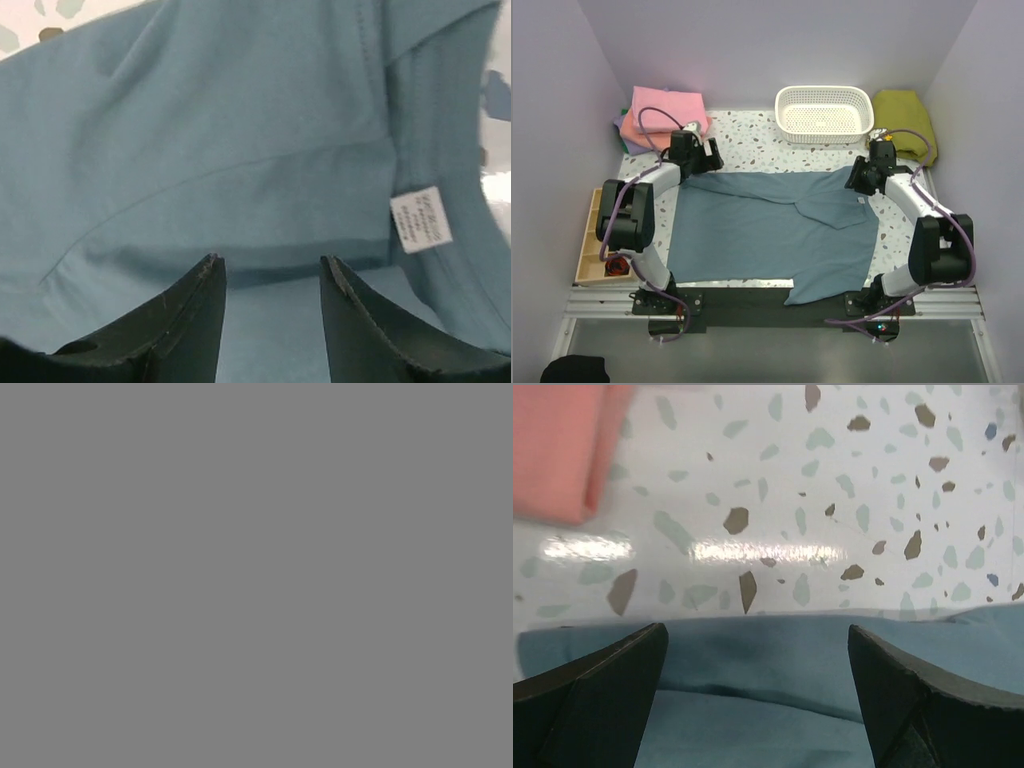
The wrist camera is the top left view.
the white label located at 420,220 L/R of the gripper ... Right
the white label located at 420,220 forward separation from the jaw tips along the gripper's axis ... 4 centimetres
